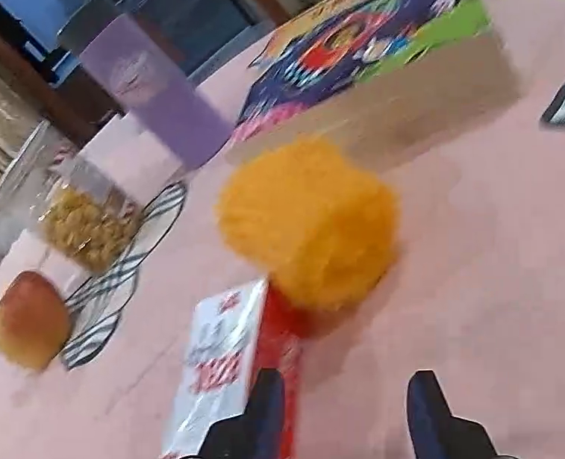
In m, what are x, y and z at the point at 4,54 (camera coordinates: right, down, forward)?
(-1.619, -1.014, 2.151)

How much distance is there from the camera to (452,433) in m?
0.08

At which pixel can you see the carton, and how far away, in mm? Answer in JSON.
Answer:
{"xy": [231, 370], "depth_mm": 175}

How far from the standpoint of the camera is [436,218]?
0.20m

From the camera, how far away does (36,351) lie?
14.97 inches

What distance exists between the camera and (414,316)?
0.561 feet

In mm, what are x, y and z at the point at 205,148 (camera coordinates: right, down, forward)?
(-74, -77, 433)

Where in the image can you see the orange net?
(310, 225)

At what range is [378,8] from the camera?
0.29m

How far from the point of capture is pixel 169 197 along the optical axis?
442mm

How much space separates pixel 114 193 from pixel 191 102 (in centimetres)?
11.9

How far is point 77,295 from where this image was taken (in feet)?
1.50

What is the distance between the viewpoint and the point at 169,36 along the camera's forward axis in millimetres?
3554

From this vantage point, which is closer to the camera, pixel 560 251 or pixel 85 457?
pixel 560 251

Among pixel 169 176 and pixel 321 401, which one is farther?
pixel 169 176

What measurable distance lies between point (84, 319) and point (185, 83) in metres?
0.24

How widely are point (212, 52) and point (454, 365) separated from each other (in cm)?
394.5

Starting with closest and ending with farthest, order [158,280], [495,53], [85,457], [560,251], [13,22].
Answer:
[560,251], [495,53], [85,457], [158,280], [13,22]

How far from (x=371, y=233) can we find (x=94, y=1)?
0.34 meters
